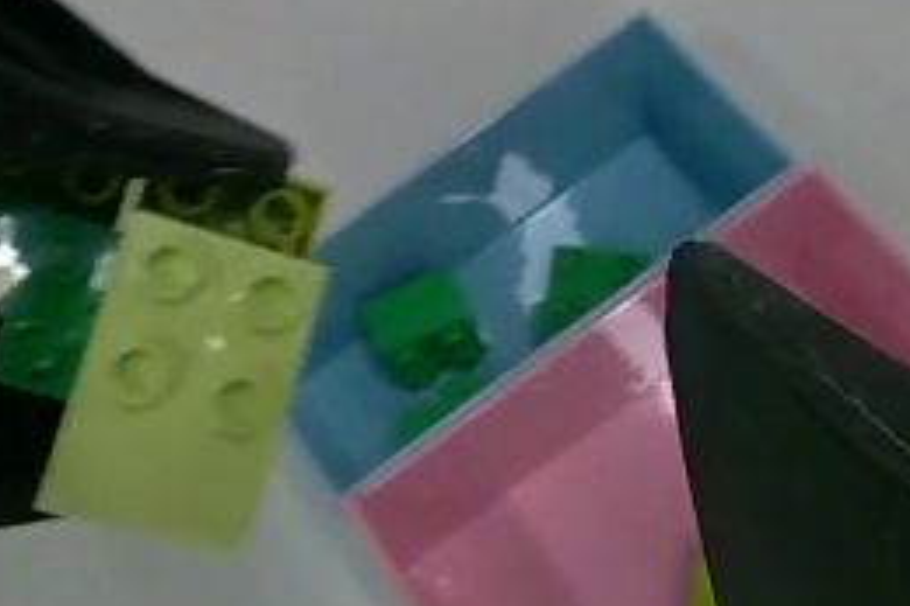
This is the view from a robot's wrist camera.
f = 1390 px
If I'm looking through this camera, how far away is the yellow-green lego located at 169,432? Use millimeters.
roughly 208 millimeters
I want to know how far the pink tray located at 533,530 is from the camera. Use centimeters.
roughly 43.2 centimeters
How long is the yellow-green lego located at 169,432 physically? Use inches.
roughly 1.8 inches
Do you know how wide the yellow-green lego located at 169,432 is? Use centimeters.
roughly 3.0 centimeters
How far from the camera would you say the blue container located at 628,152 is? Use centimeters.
roughly 48.9 centimeters
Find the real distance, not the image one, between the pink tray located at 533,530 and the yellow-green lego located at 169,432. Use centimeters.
roughly 25.3 centimeters
